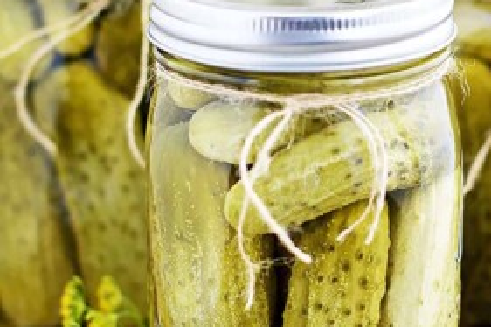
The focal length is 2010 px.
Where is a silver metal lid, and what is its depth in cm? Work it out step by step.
Pixel: (303, 9)
Edge pixels: (152, 13), (449, 9)
Size in the image = sqrt((449 - 152)^2 + (13 - 9)^2) = 297 px
Physical size ≈ 8.8 cm
Distance = focal length * physical size / size in the image = 2010 * 8.8 / 297 = 59.6 cm
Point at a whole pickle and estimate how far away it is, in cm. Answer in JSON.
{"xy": [210, 320], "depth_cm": 60.8}
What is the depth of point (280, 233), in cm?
58.7
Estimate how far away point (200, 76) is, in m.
0.59
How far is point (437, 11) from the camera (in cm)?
59.9
